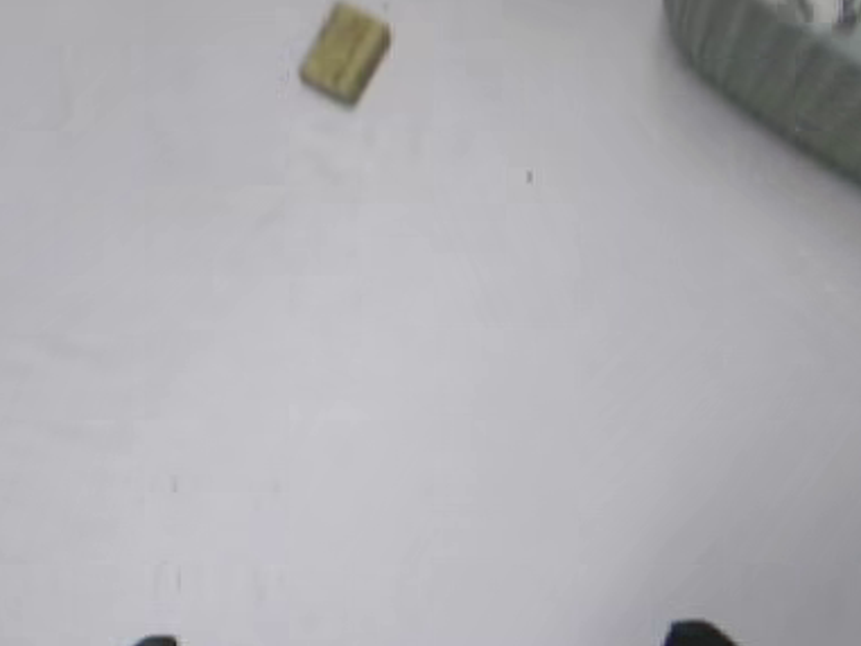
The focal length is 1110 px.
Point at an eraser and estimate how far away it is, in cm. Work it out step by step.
Pixel: (346, 50)
Opposite edges: (317, 37), (376, 69)
Size in the image = √((376 − 317)² + (69 − 37)²) = 67 px
True size ≈ 2.4 cm
Distance from the camera = focal length × true size / size in the image = 1110 × 2.4 / 67 = 39.8 cm
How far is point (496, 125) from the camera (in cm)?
40.8
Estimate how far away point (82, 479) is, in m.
0.41
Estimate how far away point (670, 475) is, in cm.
40.1
